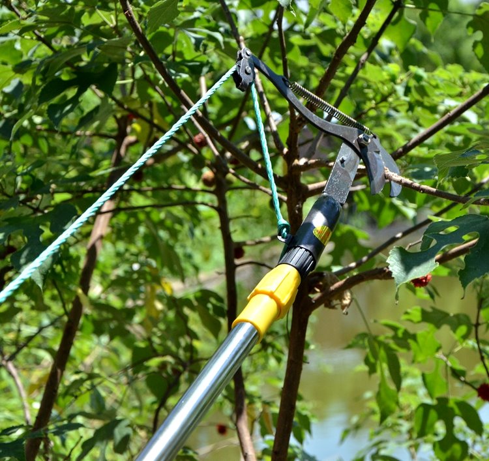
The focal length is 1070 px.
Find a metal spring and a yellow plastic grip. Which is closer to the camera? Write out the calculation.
Metal spring: at (327, 107), depth ≈ 116.2 cm
Yellow plastic grip: at (270, 298), depth ≈ 97.0 cm
Compare the depths: 97.0 < 116.2
Closer to the camera: yellow plastic grip
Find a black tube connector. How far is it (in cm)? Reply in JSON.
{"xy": [312, 235], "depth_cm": 106.1}
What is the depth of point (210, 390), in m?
0.890
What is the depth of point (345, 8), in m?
1.390
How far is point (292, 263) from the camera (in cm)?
101.9
